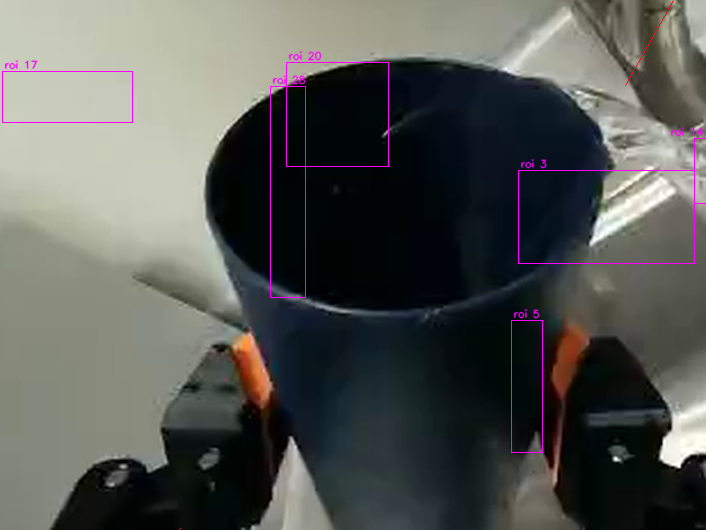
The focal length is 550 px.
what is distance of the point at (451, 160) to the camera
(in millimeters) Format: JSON {"result_mm": 136}
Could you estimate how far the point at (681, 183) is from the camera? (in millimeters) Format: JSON {"result_mm": 324}
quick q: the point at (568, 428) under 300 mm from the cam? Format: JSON {"result": true}
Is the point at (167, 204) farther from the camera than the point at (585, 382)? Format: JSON {"result": true}
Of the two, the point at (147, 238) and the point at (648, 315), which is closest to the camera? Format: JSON {"result": "point at (648, 315)"}
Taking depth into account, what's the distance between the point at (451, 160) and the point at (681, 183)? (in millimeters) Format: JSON {"result_mm": 263}
